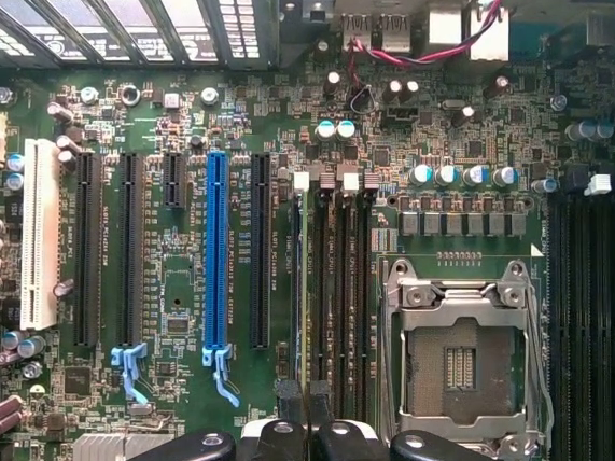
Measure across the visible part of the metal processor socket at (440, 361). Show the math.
True size ≈ 7.3 cm
Opposite edges: (383, 361), (533, 363)
Size in the image = √((533 − 383)² + (363 − 361)²) = 150 px
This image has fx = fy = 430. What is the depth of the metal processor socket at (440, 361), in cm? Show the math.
Distance = focal length × true size ÷ size in the image = 430 × 7.3 ÷ 150 = 20.9 cm
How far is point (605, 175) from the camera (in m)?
0.191
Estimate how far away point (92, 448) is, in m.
0.192
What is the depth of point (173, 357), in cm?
20.4
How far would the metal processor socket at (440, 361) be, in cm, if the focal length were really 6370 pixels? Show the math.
Distance = focal length × true size ÷ size in the image = 6370 × 7.3 ÷ 150 = 310.0 cm
